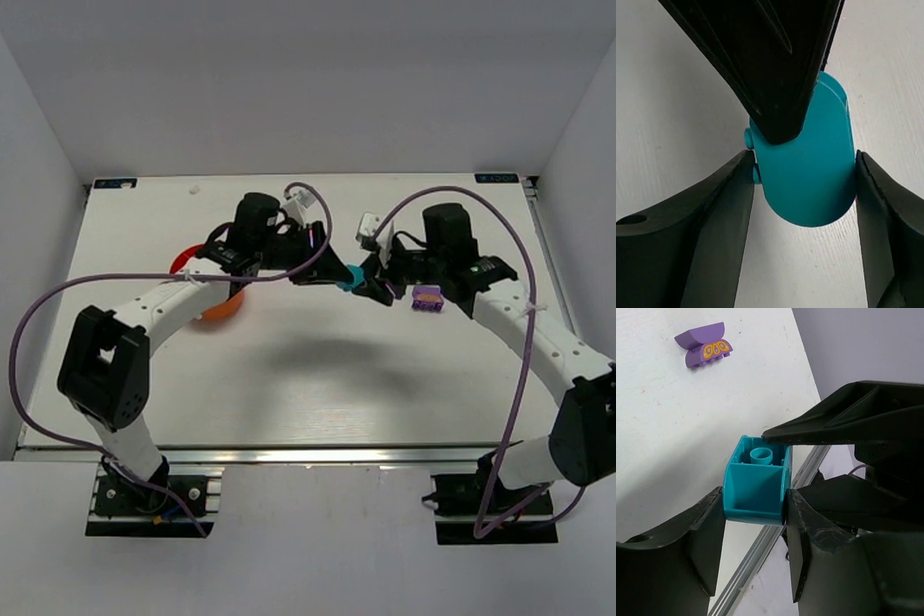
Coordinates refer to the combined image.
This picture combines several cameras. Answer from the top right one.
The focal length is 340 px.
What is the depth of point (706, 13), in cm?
10.4
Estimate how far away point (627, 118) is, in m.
0.321
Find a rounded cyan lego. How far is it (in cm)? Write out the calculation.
Position in the image: (805, 164)
Opposite edges: (753, 161), (852, 143)
Apparent size = √((852 - 753)² + (161 - 143)²) = 101 px
Real size ≈ 4.1 cm
Depth = focal length · real size / apparent size = 340 · 4.1 / 101 = 13.8 cm
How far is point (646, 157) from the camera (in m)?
0.317
